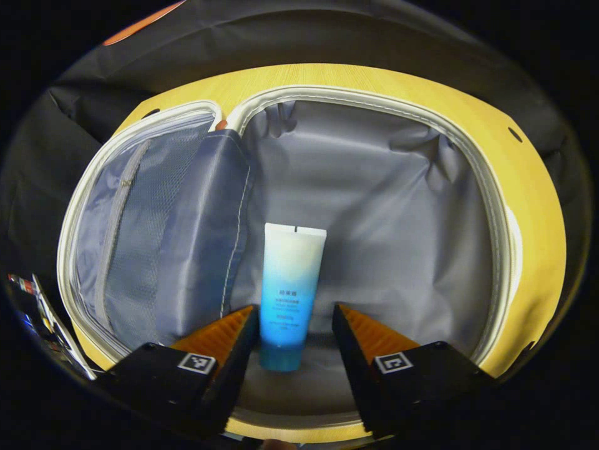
<question>how far the spot at column 154, row 219 from the tube at column 288, row 293
Measure in centimetres. Format: JSON</question>
<answer>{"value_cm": 11.5}</answer>
<question>Is it the tube at column 288, row 293 or the open suitcase at column 375, row 109 that's closer to the camera? Format: JSON</question>
<answer>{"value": "tube"}</answer>
<question>For this image, determine the depth of the spot at column 154, row 219. Measure in centimetres. Format: JSON</question>
<answer>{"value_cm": 12.0}</answer>
<question>Does the camera see the spot at column 145, row 274 at a greater distance than the spot at column 420, row 239? Format: JSON</question>
<answer>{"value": false}</answer>
<question>Would you say the spot at column 433, row 152 is behind the spot at column 279, row 259, depth-wise, from the camera's view? Format: JSON</question>
<answer>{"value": true}</answer>
<question>Along the viewing direction, how far away is the spot at column 201, row 120? Measure in centimetres. Format: JSON</question>
<answer>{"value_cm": 14.1}</answer>
